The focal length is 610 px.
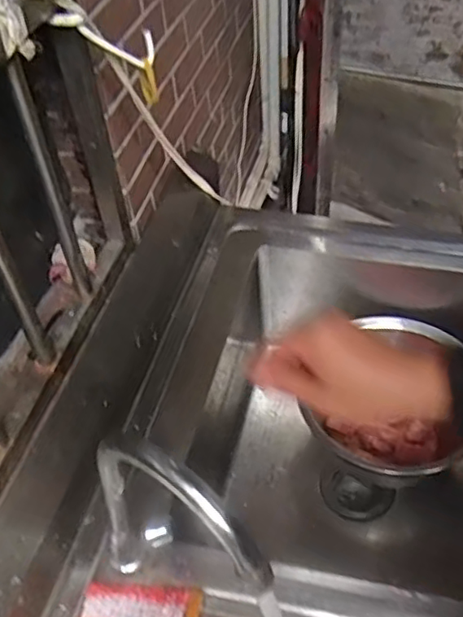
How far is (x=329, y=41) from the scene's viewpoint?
0.91 m

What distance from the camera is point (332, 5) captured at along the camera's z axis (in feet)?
2.85

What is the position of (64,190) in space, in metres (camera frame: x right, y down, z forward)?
(-0.208, -0.147, 0.777)

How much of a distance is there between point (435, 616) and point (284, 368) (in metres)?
0.30

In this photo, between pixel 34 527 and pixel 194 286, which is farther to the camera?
pixel 194 286

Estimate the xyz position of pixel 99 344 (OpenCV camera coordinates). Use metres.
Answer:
(-0.146, 0.041, 0.683)

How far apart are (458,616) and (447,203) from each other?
1771mm

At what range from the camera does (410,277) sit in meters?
0.93

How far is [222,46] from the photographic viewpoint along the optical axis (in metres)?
1.11

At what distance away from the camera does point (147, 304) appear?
78.2 centimetres

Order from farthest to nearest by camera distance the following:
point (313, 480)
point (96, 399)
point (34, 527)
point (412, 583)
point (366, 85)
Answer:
1. point (366, 85)
2. point (313, 480)
3. point (412, 583)
4. point (96, 399)
5. point (34, 527)

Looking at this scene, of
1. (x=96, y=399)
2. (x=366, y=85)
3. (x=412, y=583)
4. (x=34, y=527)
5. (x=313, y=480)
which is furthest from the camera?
(x=366, y=85)

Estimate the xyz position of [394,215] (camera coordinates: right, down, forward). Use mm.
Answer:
(534, -305, 1995)

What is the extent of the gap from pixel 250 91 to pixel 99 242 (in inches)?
25.84

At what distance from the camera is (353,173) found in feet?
6.69

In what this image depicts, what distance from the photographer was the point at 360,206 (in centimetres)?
200.6

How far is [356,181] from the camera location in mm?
2016

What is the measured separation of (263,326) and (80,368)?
0.48 meters

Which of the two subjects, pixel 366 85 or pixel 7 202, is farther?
pixel 366 85

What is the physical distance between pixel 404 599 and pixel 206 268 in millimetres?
534

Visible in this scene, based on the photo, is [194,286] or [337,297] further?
[337,297]

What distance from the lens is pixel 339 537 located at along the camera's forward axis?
896 millimetres

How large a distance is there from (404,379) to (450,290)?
1.757ft
